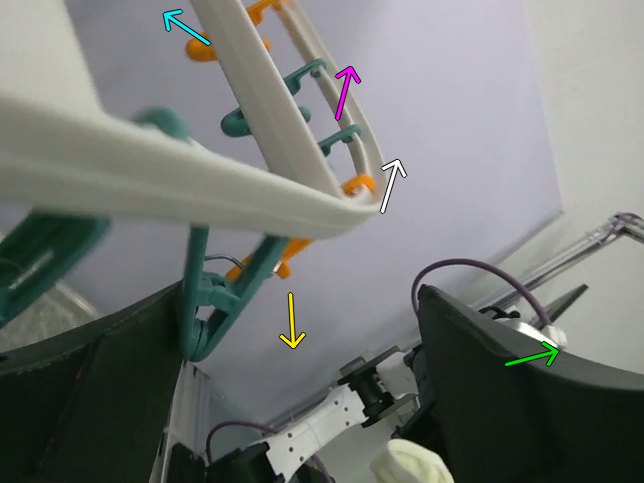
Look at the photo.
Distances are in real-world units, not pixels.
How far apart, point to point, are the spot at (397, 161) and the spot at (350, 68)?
18.2 centimeters
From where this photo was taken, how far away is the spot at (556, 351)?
8.4 centimeters
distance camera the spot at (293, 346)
83.8 centimeters
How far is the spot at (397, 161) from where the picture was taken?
70.4 centimeters
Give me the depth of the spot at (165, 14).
53.0 centimeters
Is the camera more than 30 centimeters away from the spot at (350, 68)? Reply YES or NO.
YES
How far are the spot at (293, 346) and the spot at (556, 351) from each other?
78.7 centimeters
